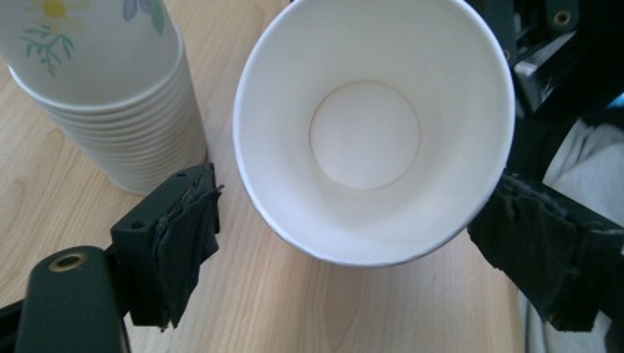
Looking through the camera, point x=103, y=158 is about 174 millimetres away.
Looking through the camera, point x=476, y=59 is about 77 millimetres away.
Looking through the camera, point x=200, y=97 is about 258 millimetres away.
